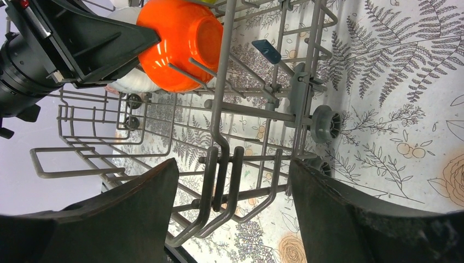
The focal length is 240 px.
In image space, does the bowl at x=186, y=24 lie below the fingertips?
no
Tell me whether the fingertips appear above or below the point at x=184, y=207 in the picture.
above
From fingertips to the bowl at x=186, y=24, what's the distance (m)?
0.16 metres
